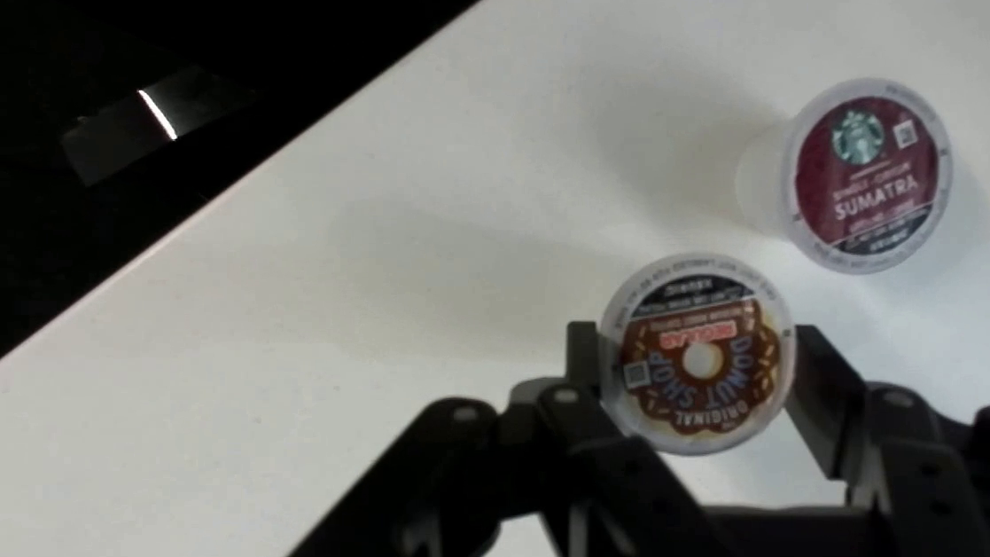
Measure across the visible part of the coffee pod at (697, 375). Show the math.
Physical span: about 4.9 cm
Edges: (697, 254), (697, 454)
Span in pixels = 454 - 254 = 200 px
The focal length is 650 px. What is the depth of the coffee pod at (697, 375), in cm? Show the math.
Depth = focal length * physical span / span in pixels = 650 * 4.9 / 200 = 15.9 cm
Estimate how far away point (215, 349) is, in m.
0.20
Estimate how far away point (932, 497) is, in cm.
9.1
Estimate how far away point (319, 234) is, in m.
0.20
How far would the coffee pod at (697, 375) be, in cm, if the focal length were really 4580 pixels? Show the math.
Depth = focal length * physical span / span in pixels = 4580 * 4.9 / 200 = 112.2 cm
